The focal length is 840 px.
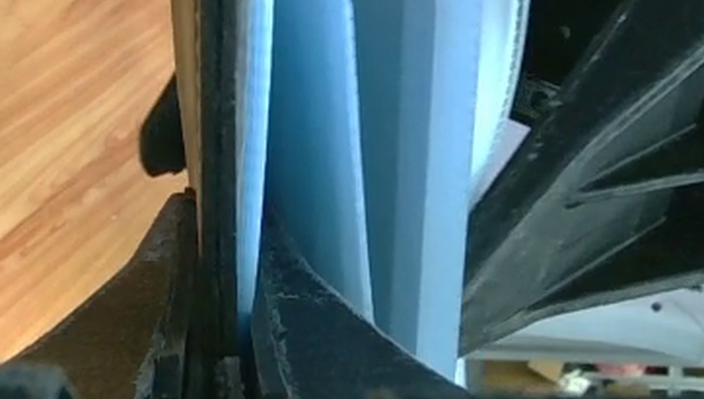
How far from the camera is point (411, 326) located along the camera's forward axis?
120 millimetres

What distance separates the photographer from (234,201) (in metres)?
0.092

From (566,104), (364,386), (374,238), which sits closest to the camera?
(364,386)

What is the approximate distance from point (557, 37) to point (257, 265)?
12.5 cm

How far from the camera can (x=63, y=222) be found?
1.560ft

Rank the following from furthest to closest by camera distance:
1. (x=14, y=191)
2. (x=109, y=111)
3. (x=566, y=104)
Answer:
1. (x=109, y=111)
2. (x=14, y=191)
3. (x=566, y=104)

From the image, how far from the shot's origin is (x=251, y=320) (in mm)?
95

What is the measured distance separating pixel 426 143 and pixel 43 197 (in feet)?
1.301

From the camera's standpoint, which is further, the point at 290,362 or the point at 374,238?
the point at 374,238

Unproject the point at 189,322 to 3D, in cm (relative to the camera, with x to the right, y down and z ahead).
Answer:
(-1.8, 1.4, 9.3)

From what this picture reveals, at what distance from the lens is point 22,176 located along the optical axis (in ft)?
1.458

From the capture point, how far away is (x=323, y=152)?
0.340ft

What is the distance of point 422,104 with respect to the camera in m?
0.106

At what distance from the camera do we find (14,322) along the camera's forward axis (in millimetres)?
438

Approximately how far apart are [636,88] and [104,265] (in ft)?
1.382

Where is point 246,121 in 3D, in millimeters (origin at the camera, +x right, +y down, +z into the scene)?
(-11, -8, 86)

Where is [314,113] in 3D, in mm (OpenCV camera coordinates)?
(-5, -10, 102)

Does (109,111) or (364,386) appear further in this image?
(109,111)

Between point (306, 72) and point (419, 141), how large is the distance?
18 millimetres

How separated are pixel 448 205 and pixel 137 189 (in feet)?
1.492

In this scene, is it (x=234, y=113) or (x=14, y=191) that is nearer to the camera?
(x=234, y=113)

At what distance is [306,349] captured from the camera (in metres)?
0.084

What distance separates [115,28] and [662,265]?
0.430m
